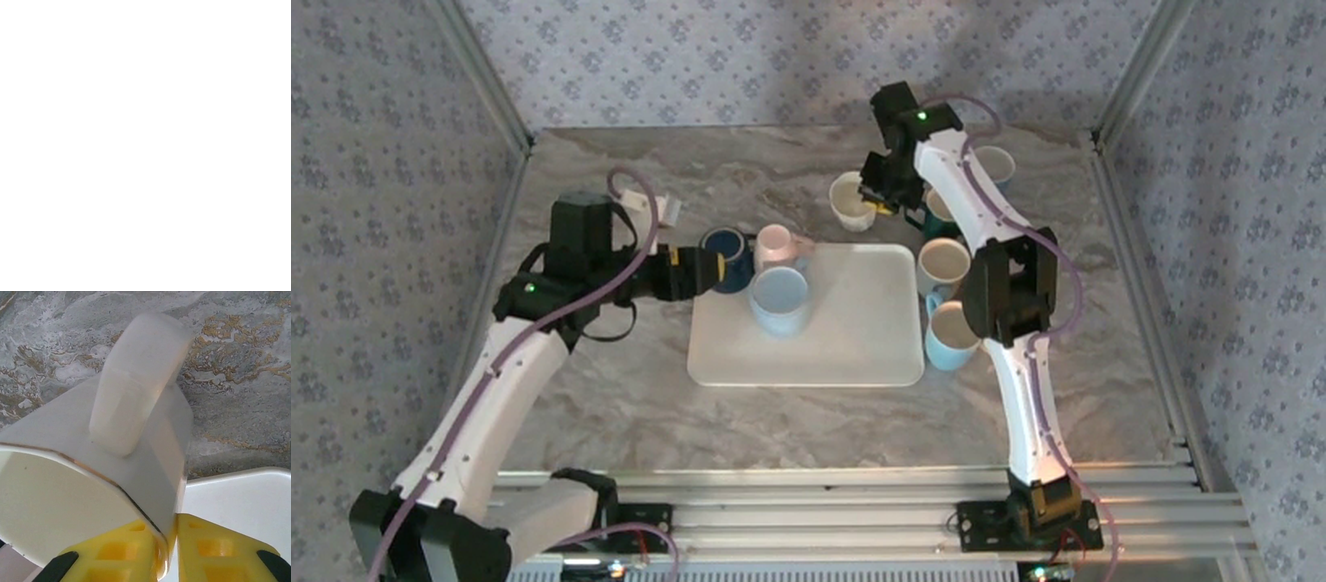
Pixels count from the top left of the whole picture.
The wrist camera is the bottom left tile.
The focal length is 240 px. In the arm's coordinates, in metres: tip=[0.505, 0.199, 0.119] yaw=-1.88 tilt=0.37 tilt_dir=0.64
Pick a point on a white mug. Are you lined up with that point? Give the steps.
White mug: at (49, 437)
Spot straight below the gripper: (167, 526)
Offset right in the picture ≈ -0.028 m
Offset up in the picture ≈ 0.041 m
Picture right, in the arm's axes = (cos(yaw), sin(yaw)) = (cos(-1.88), sin(-1.88)) = (-0.304, -0.953)
Picture up, in the arm's axes = (-sin(yaw), cos(yaw)) = (0.953, -0.304)
Move = offset right · picture right + offset up · picture up = -0.028 · (-0.304, -0.953) + 0.041 · (0.953, -0.304) = (0.048, 0.014) m
Target = tip + move = (0.505, 0.199) + (0.048, 0.014) = (0.553, 0.213) m
Distance to move = √(0.048² + 0.014²) = 0.050 m
Lined up (within 0.02 m)? 0.050 ≥ 0.02, so no
